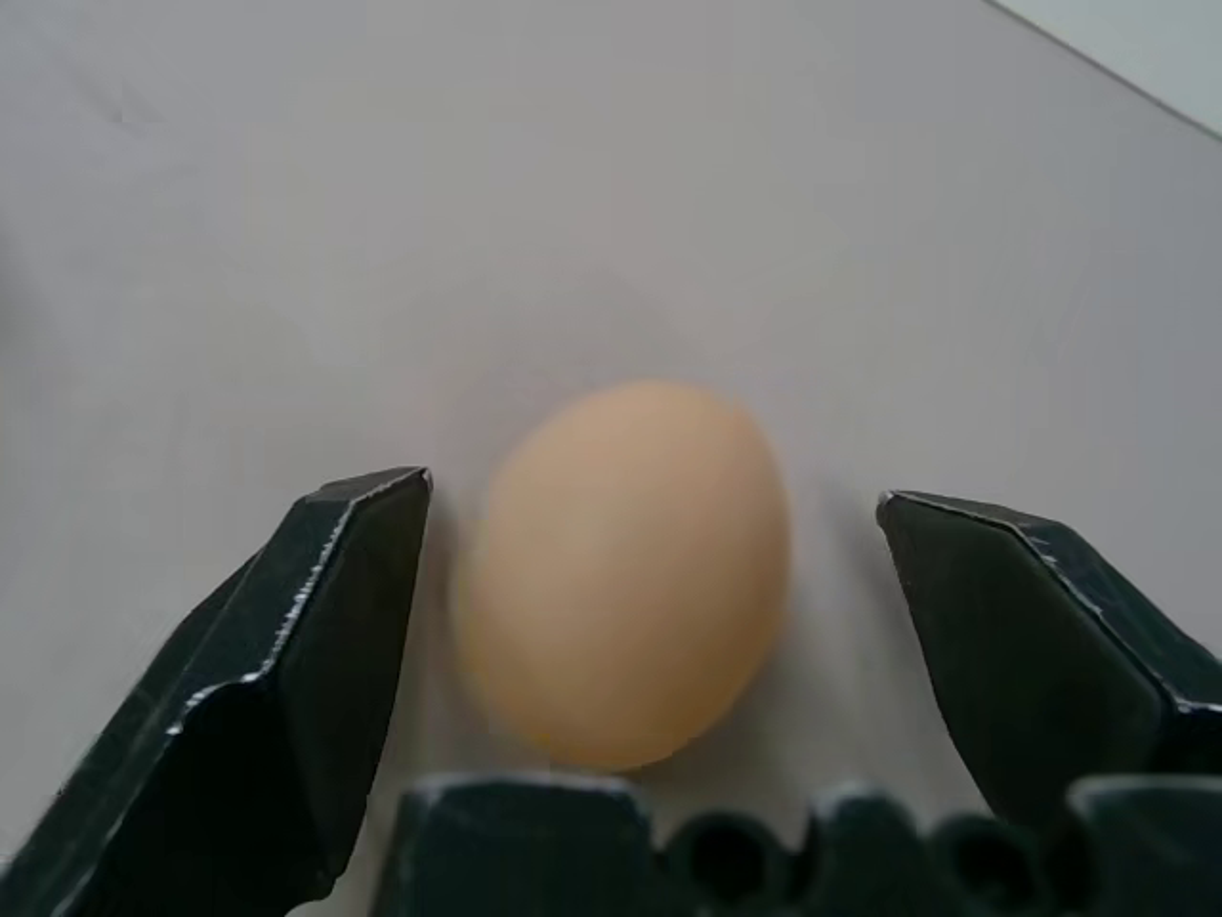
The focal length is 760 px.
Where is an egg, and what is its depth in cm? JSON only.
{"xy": [621, 583], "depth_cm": 7.9}
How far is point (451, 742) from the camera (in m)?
0.10
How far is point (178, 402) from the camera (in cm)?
10.9
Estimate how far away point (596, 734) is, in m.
0.08
